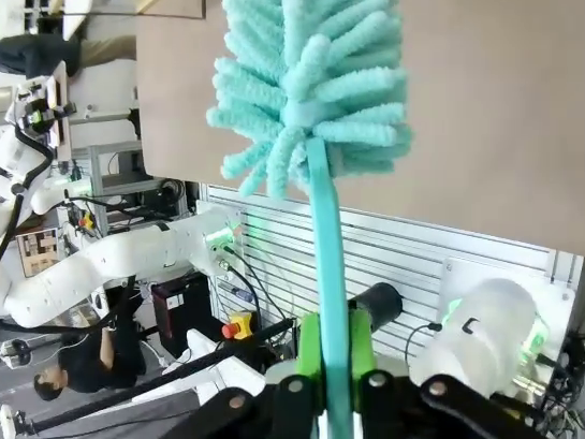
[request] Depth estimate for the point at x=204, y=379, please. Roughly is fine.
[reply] It's roughly 90cm from the lens.
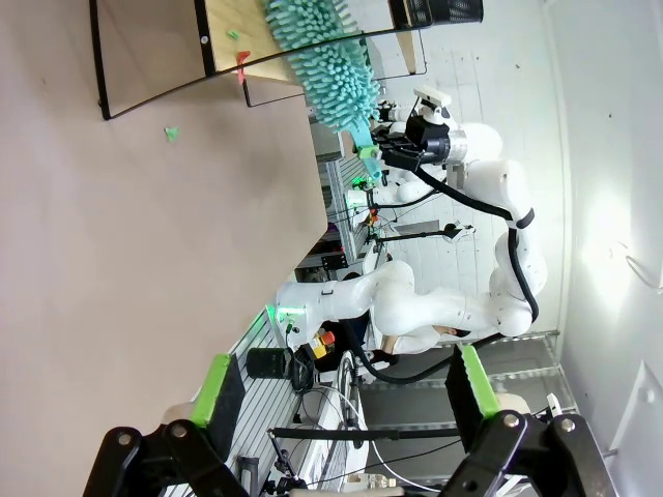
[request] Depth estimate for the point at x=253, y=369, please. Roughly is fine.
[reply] It's roughly 89cm from the lens.
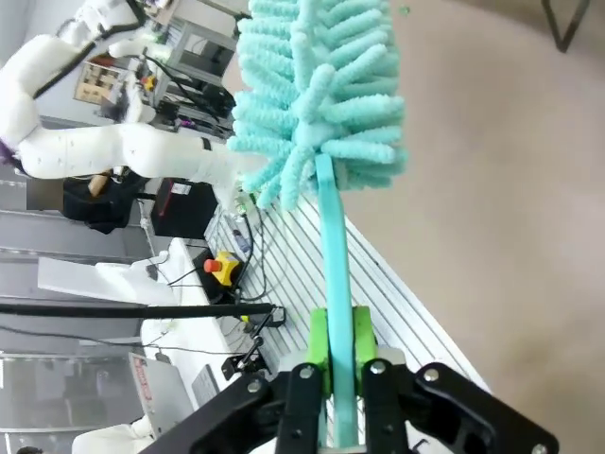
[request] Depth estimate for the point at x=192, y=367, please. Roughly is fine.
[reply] It's roughly 95cm from the lens.
